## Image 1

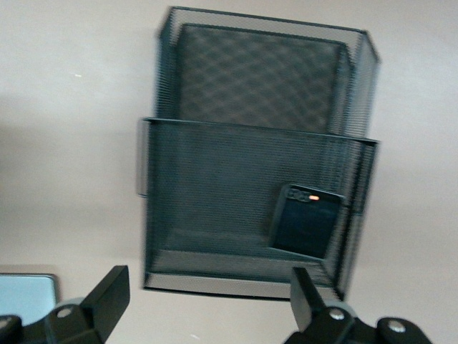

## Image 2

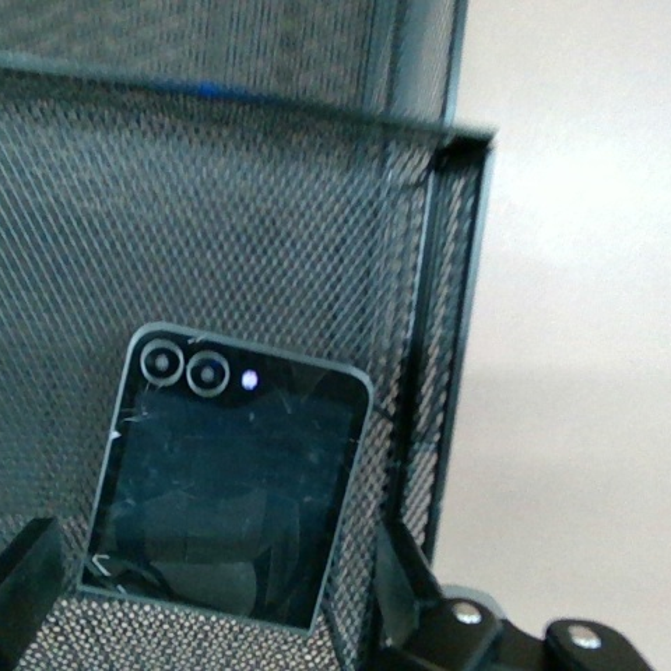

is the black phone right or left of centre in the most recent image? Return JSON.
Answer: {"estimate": "left"}
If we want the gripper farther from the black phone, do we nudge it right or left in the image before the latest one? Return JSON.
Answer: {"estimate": "left"}
